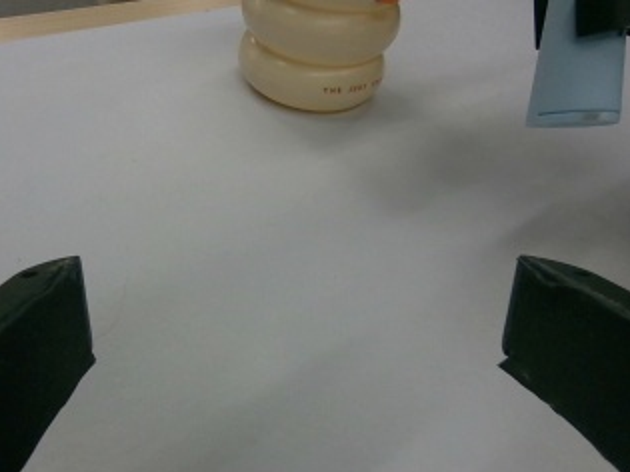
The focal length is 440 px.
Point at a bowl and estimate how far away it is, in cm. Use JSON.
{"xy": [321, 55], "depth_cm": 25.8}
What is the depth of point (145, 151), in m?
0.251
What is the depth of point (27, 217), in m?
0.205
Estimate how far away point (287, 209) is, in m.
0.230
